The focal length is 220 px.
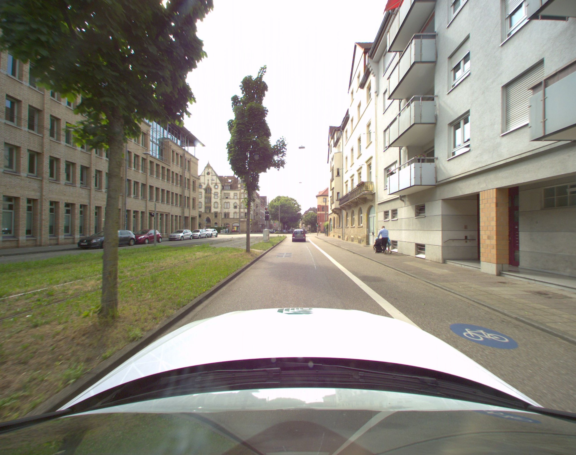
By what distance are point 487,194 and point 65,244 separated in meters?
28.3

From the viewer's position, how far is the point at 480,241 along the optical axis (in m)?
7.53

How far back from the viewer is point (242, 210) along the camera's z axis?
259 ft

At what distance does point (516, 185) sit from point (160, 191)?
35397mm

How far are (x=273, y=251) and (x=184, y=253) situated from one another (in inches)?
222

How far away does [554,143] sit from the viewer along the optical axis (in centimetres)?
532

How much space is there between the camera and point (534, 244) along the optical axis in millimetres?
7054

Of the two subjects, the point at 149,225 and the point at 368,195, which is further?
the point at 149,225

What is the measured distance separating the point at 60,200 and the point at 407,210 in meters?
26.5

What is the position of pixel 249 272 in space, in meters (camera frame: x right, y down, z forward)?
(-1.54, 1.62, 7.70)

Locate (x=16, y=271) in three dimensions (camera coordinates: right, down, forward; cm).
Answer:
(-977, 158, 765)

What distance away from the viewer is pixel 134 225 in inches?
1042

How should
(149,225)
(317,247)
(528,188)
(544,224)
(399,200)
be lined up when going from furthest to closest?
(149,225) → (317,247) → (399,200) → (528,188) → (544,224)

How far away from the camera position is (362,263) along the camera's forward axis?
980 cm

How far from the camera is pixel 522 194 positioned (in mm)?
7442

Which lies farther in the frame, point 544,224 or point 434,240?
point 434,240

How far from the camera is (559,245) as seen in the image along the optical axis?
6.37 meters

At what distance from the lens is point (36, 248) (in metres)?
15.9

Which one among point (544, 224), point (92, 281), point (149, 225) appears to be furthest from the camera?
point (149, 225)

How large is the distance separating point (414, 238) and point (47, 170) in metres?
26.7

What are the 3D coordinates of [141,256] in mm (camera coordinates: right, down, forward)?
(-7906, 1559, 11300)

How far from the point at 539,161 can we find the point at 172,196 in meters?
38.3

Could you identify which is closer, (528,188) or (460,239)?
(528,188)
